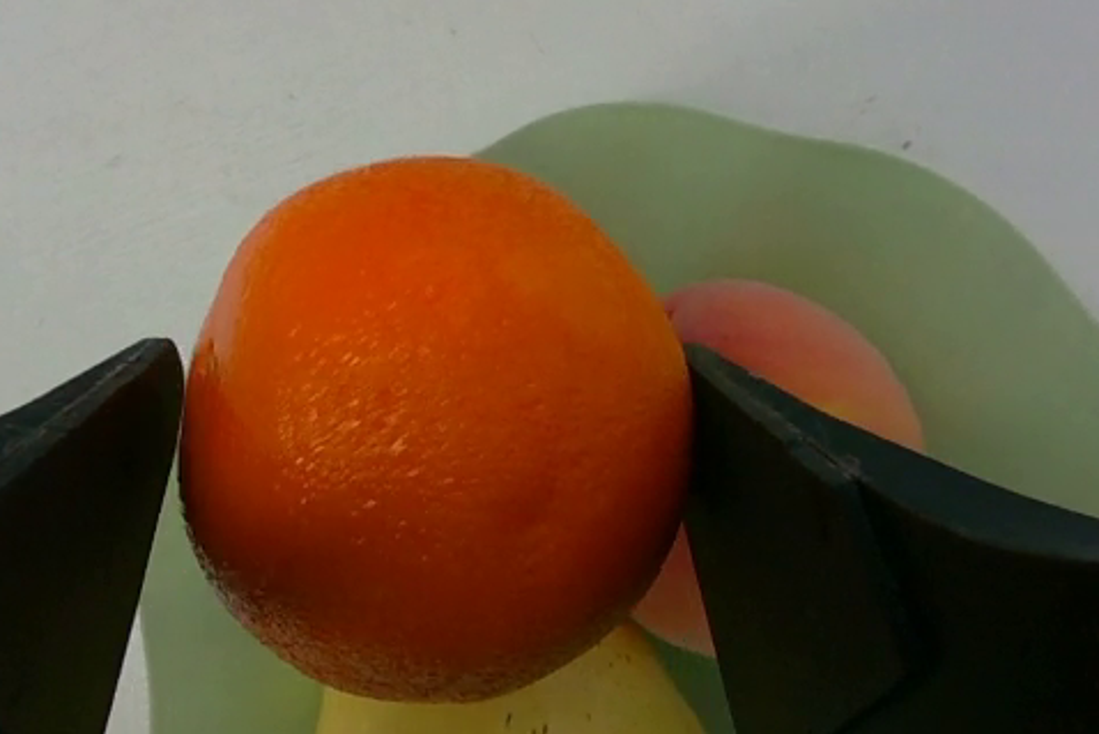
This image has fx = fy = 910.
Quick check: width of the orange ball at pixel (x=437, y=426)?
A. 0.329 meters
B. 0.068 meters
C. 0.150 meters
B. 0.068 meters
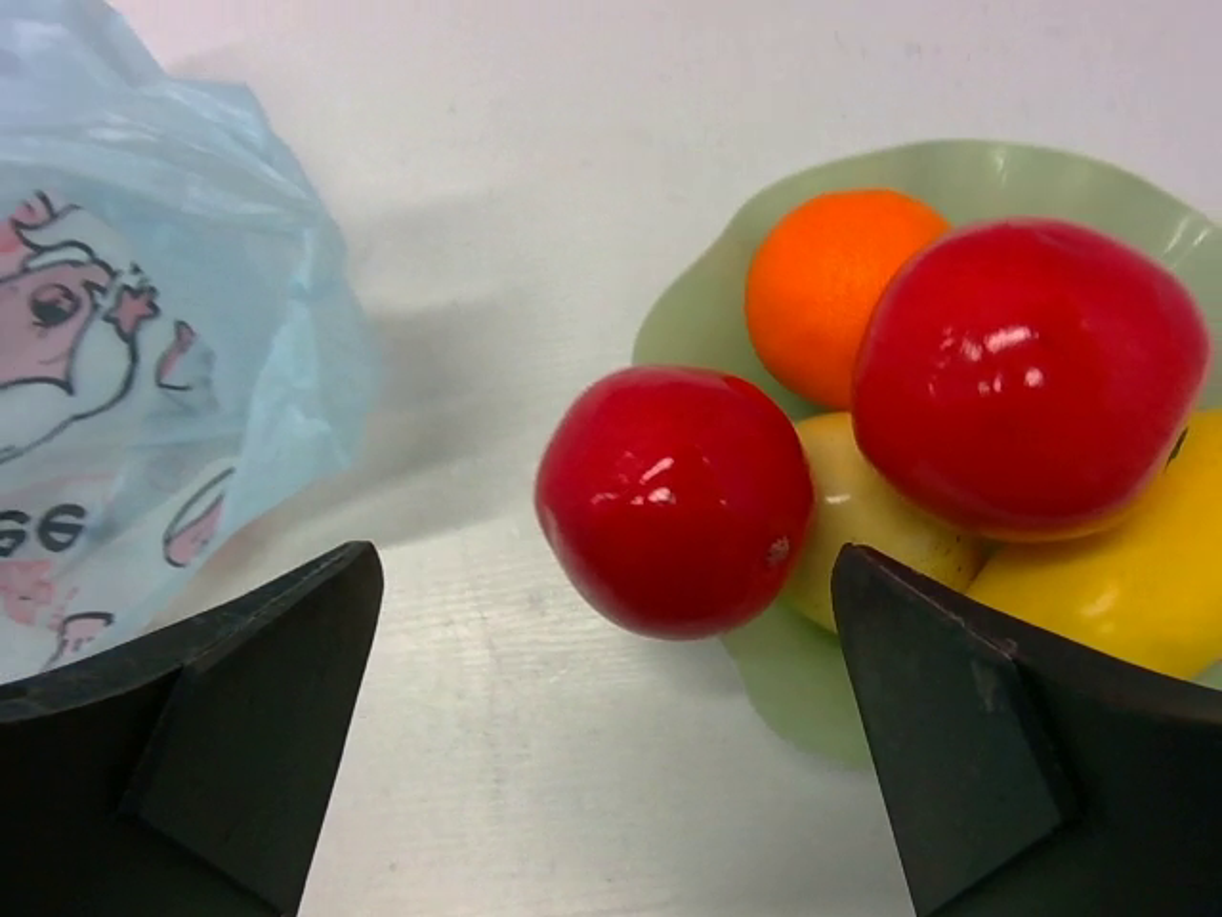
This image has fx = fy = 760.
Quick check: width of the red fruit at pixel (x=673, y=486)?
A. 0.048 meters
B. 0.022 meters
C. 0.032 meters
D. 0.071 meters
D. 0.071 meters
